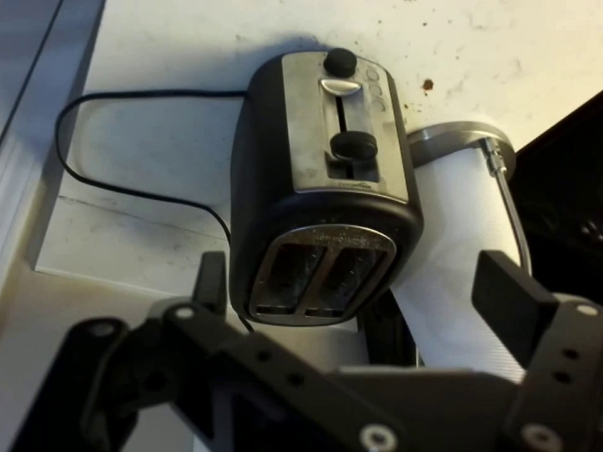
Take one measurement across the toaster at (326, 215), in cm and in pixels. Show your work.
True size ≈ 26.6 cm
Opposite edges: (326, 51), (326, 324)
Size in the image = 324 - 51 = 273 px
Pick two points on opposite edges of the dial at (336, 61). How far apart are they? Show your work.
True size ≈ 2.7 cm
Opposite edges: (325, 58), (356, 68)
Size in the image = sqrt((356 - 325)^2 + (68 - 58)^2) = 33 px
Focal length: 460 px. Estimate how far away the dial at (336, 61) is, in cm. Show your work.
Distance from the camera = focal length * true size / size in the image = 460 * 2.7 / 33 = 37.6 cm
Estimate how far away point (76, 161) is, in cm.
55.1
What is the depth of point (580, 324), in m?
0.110
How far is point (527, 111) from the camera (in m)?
0.496
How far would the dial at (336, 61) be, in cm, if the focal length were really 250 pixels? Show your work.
Distance from the camera = focal length * true size / size in the image = 250 * 2.7 / 33 = 20.5 cm
